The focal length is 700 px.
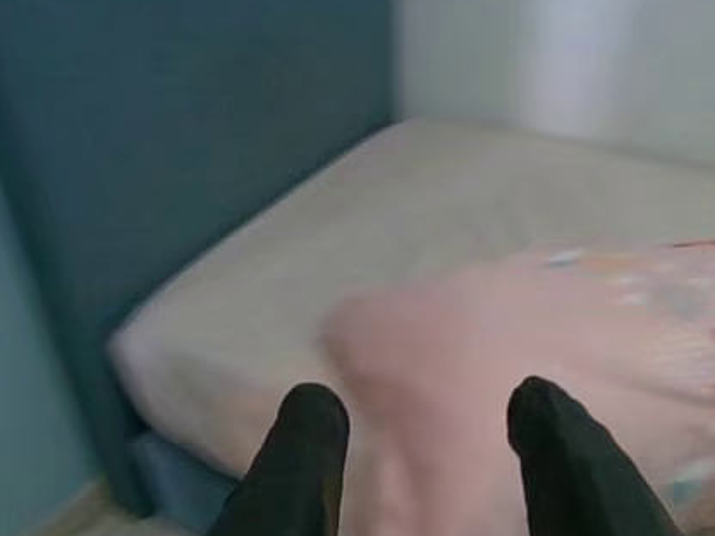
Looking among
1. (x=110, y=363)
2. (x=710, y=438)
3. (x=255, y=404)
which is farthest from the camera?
(x=110, y=363)

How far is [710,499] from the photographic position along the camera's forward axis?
52.9cm

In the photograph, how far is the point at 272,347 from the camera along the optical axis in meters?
0.871

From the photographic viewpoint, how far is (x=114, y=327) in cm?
98.4

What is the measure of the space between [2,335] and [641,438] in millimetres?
805

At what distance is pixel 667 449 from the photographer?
0.525 metres

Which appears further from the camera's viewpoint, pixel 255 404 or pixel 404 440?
pixel 255 404

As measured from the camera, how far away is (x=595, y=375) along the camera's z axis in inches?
22.09

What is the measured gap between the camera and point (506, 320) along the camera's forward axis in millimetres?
634

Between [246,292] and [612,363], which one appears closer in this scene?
[612,363]

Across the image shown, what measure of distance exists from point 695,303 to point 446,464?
0.897 ft

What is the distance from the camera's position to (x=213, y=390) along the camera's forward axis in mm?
848

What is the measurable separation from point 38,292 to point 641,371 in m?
0.743

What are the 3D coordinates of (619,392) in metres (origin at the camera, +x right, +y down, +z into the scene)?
(0.207, 0.099, 0.547)

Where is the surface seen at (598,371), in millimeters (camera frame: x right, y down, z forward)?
(196, 84, 562)

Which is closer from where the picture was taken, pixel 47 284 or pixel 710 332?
pixel 710 332

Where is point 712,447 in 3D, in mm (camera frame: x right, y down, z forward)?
(274, 138, 528)

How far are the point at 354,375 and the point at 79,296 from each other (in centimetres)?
42.6

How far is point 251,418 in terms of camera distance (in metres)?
0.817

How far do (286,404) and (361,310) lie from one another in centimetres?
66.4

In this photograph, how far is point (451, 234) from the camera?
105.7 centimetres

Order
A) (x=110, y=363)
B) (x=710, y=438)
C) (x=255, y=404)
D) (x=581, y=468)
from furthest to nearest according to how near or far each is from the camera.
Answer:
(x=110, y=363) → (x=255, y=404) → (x=710, y=438) → (x=581, y=468)

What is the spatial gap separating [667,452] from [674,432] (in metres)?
0.017
